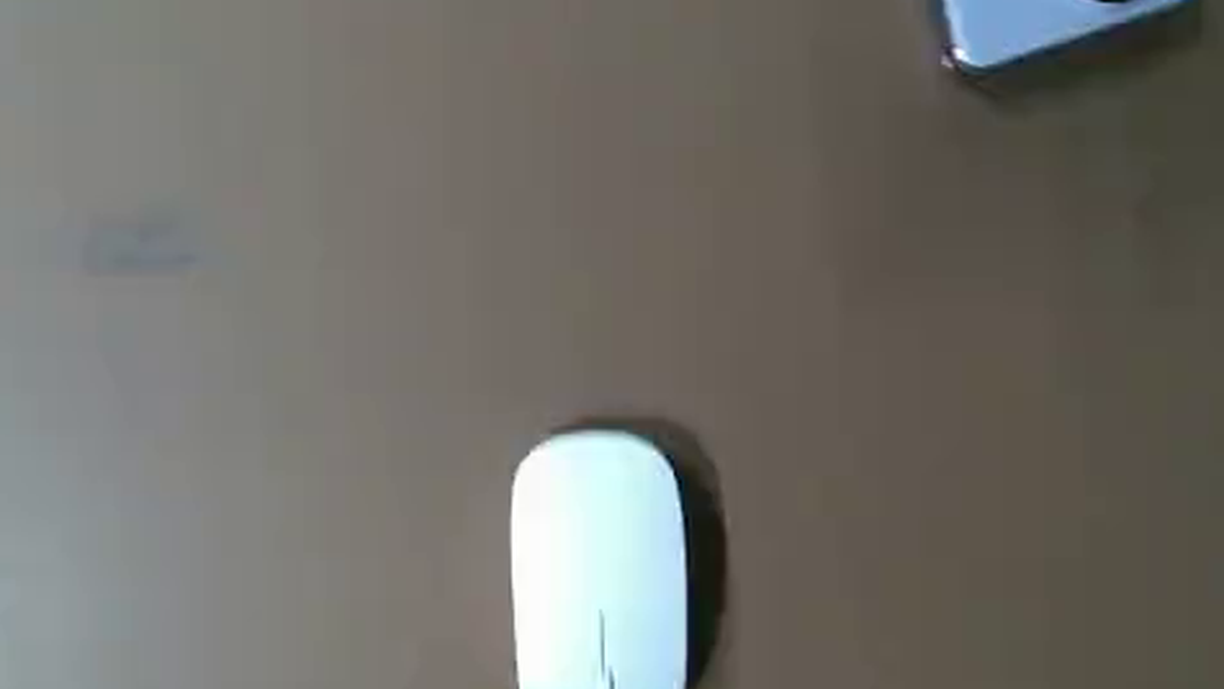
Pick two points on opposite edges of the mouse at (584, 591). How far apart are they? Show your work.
Actual size ≈ 5.8 cm
Endpoints: (513, 591), (687, 591)
Size in the image = 687 - 513 = 174 px
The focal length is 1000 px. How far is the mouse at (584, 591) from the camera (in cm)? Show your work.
Depth = focal length × actual size / size in the image = 1000 × 5.8 / 174 = 33.3 cm
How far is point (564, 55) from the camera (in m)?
0.33
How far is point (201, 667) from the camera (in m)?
0.36
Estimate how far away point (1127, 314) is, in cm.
33.3
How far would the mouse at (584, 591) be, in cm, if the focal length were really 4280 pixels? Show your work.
Depth = focal length × actual size / size in the image = 4280 × 5.8 / 174 = 142.7 cm
